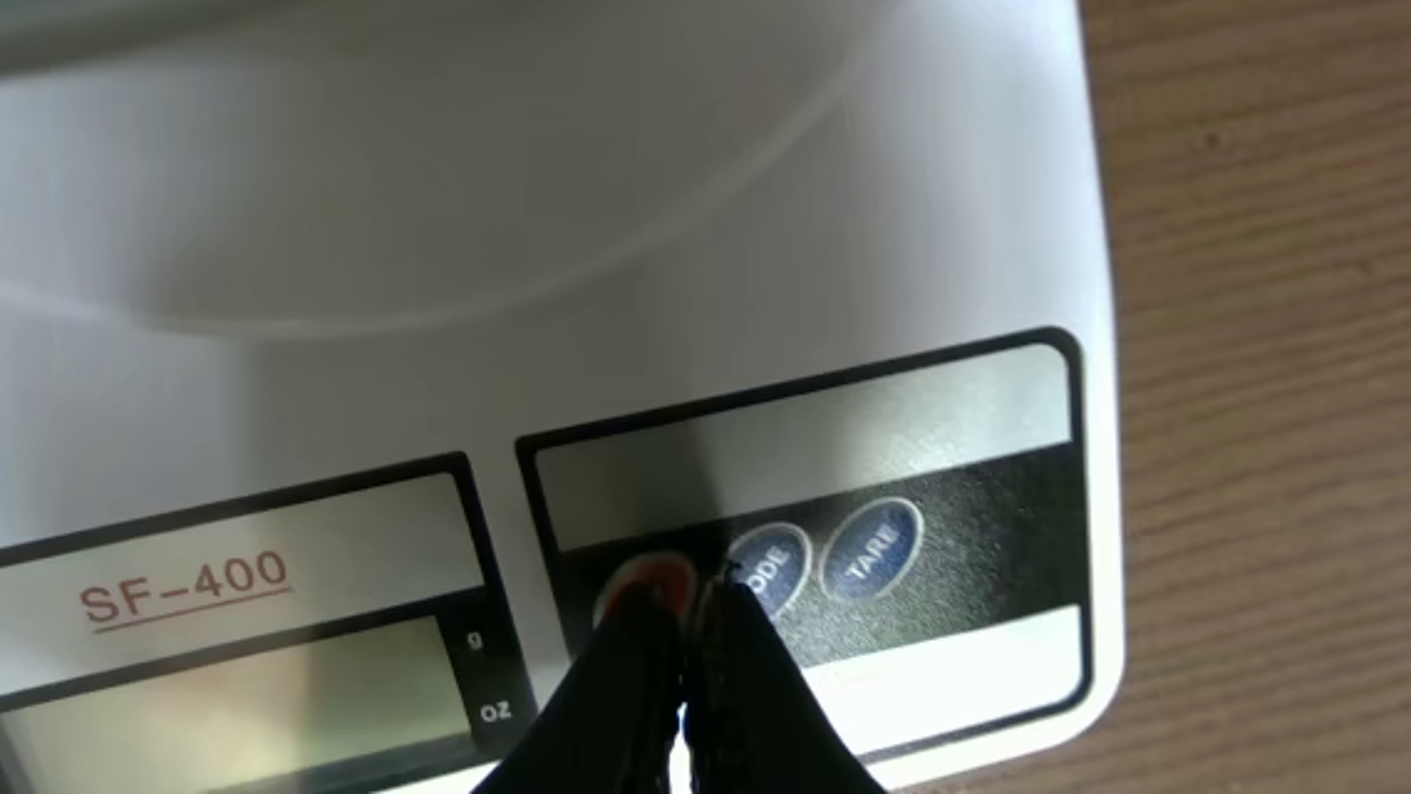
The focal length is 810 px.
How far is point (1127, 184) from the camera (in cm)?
11.8
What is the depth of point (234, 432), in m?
0.088
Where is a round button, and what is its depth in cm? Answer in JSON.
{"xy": [874, 547], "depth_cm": 10.1}
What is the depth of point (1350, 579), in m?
0.130
